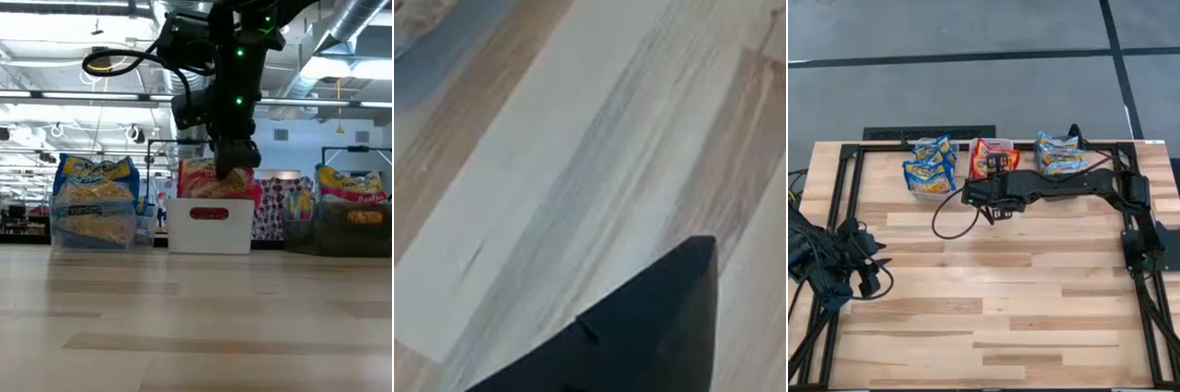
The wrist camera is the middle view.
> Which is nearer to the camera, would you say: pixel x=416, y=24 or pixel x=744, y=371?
Pixel x=744, y=371
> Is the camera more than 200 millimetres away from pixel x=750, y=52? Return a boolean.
True
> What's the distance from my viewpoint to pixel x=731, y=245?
287 millimetres
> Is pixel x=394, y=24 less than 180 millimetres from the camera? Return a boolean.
False
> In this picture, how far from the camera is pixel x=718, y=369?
273 millimetres
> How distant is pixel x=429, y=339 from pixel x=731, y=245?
129 millimetres
